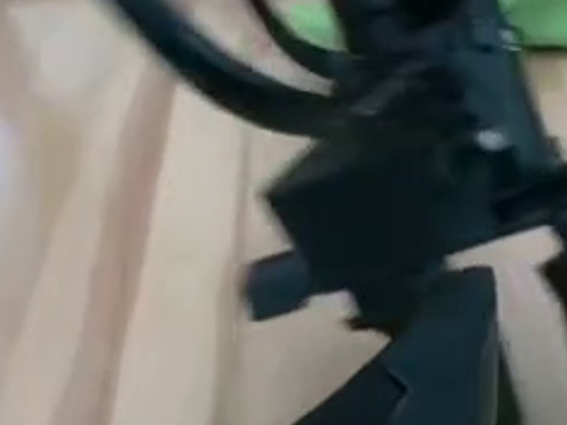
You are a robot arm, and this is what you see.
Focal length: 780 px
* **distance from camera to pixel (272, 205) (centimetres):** 20.8
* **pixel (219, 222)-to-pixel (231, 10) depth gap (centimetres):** 17.6
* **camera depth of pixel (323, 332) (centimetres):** 33.5
